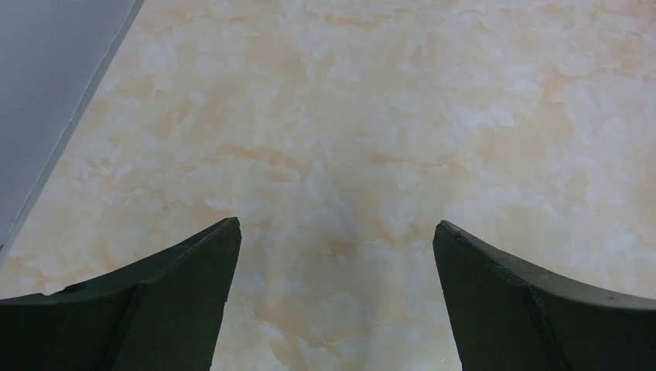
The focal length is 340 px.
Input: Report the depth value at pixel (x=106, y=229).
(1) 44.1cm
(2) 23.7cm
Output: 2
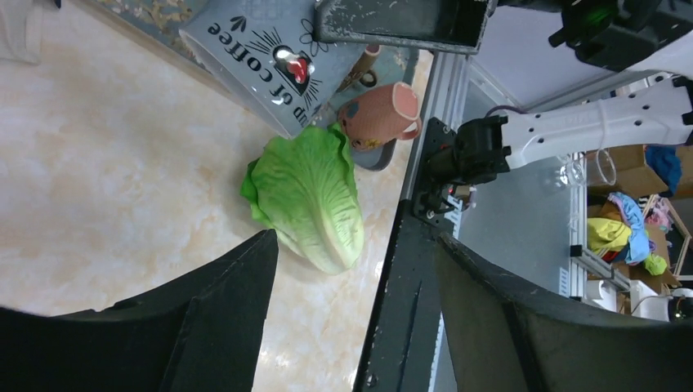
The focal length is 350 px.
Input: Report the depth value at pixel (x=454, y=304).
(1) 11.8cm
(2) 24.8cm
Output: 1
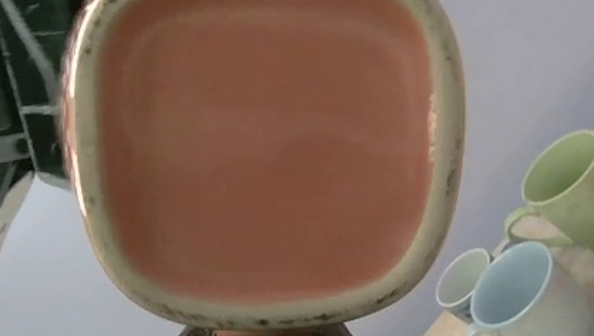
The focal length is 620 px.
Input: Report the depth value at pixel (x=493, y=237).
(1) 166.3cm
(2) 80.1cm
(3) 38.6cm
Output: 2
